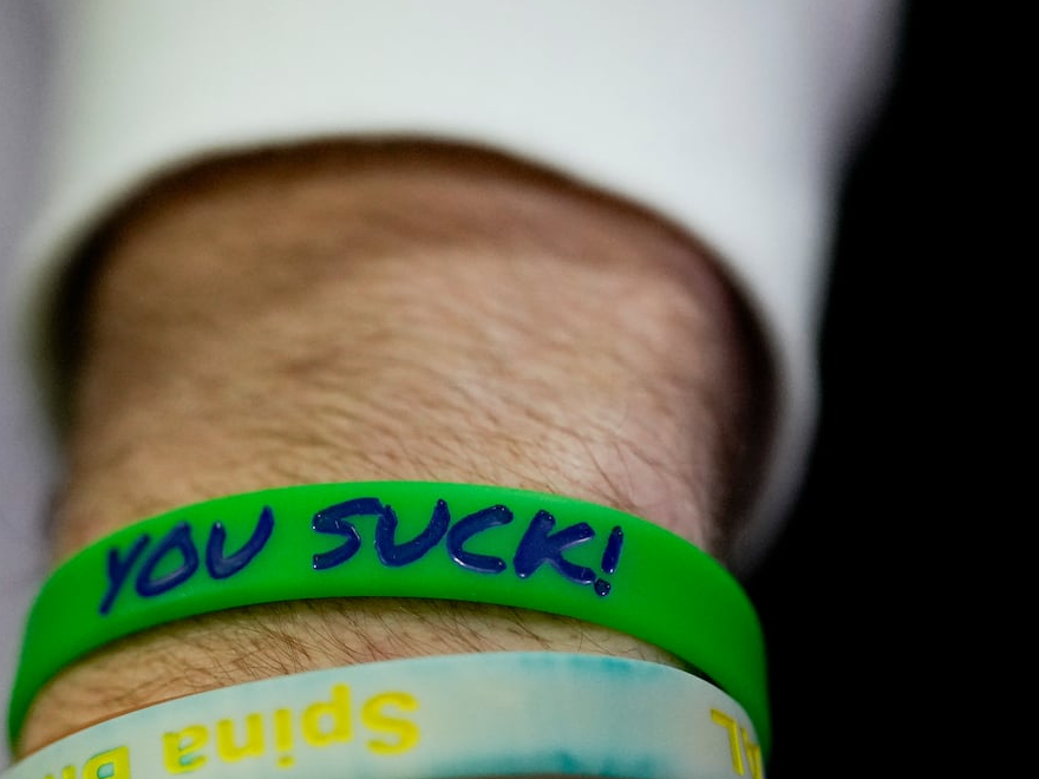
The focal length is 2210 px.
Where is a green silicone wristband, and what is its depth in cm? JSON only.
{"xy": [400, 567], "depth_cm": 18.9}
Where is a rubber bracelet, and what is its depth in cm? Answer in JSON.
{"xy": [373, 753], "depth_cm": 18.2}
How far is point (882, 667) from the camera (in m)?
0.24
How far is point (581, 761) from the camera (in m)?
0.18
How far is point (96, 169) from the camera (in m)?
0.21
